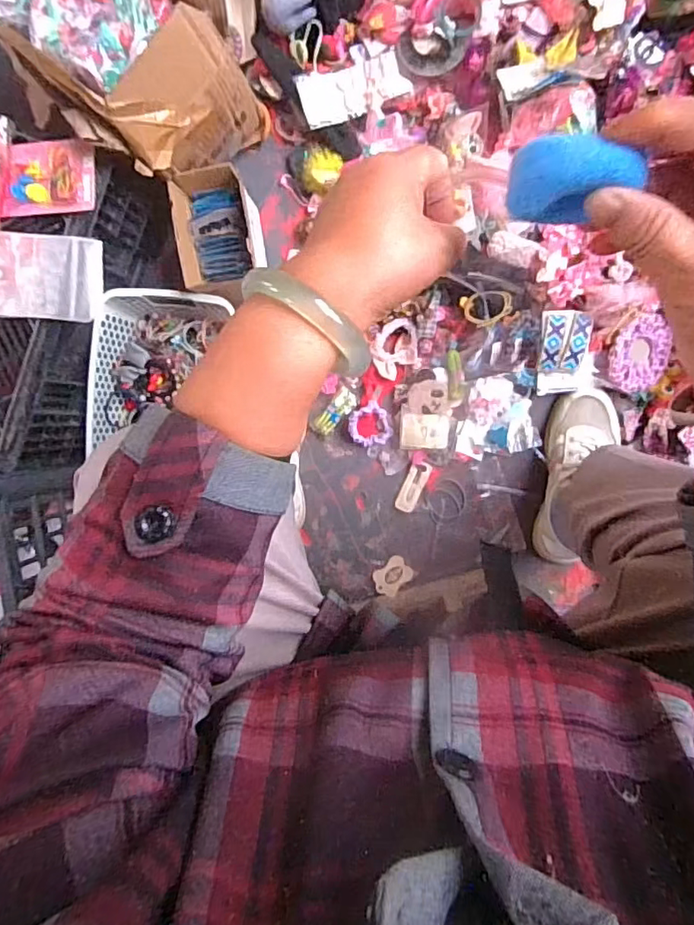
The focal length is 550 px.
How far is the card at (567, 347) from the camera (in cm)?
71.4
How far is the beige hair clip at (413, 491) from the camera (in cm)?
78.9
